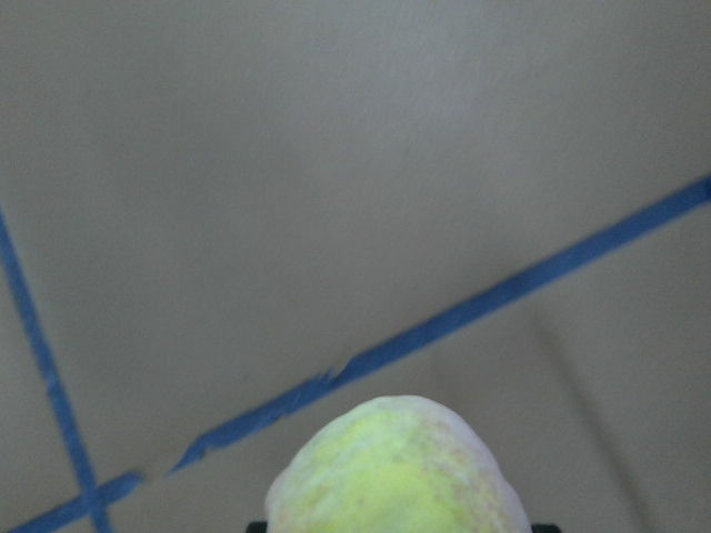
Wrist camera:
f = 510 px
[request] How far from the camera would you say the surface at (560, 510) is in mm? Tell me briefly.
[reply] Looks like 205 mm.
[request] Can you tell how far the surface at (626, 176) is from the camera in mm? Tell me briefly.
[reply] Approximately 215 mm.
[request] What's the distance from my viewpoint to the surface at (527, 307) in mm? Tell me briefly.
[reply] About 216 mm from the camera.
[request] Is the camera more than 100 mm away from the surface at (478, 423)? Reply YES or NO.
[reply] YES
